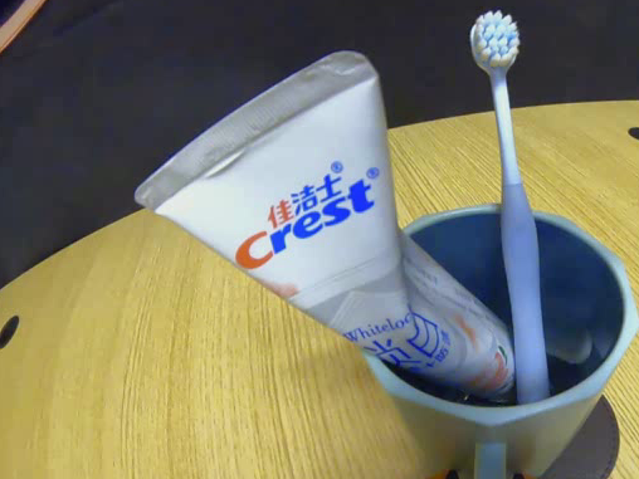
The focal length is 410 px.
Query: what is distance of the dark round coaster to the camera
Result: It's 14.7 cm away.
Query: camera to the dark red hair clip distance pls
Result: I can't spot any dark red hair clip.
